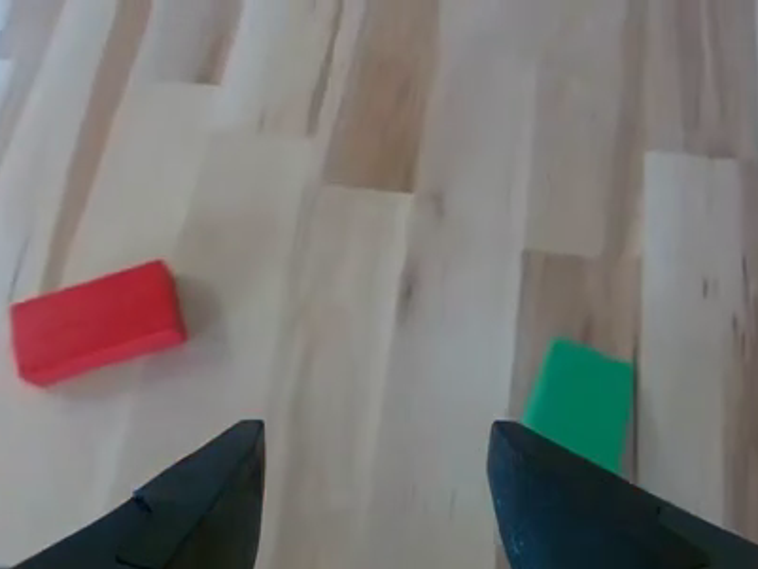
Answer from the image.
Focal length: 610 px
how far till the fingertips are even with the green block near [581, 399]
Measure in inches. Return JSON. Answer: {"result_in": 3.5}
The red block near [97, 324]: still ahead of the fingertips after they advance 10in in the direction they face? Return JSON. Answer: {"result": false}
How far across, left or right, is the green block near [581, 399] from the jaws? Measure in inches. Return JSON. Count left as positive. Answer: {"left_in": -2.9}
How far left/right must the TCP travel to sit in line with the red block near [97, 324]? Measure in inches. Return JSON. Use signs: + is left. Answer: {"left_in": 3.8}
